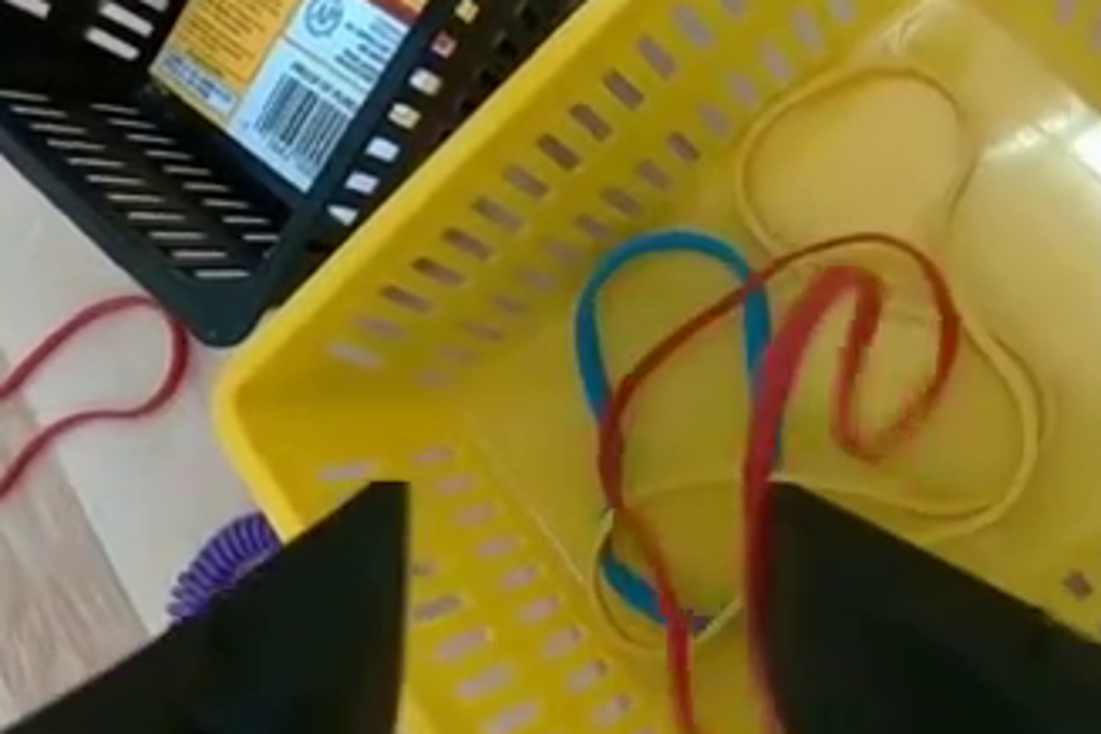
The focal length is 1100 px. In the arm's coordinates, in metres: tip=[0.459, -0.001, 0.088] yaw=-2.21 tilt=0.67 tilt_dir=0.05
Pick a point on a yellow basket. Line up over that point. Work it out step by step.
Yellow basket: at (513, 335)
Going straight down, the gripper lands at: (781, 511)
Gap right in the picture: about -0.047 m
Gap up in the picture: about 0.033 m
Picture right, in the arm's axes = (cos(yaw), sin(yaw)) = (cos(-2.21), sin(-2.21)) = (-0.597, -0.803)
Picture up, in the arm's axes = (-sin(yaw), cos(yaw)) = (0.803, -0.597)
Move = gap right * picture right + gap up * picture up = -0.047 * (-0.597, -0.803) + 0.033 * (0.803, -0.597) = (0.055, 0.018) m
New position = tip + move = (0.459, -0.001) + (0.055, 0.018) = (0.514, 0.017) m
Distance to move = sqrt(0.055^2 + 0.018^2) = 0.058 m
Lined up before moving (within 0.02 m)? 0.058 >= 0.02, so no
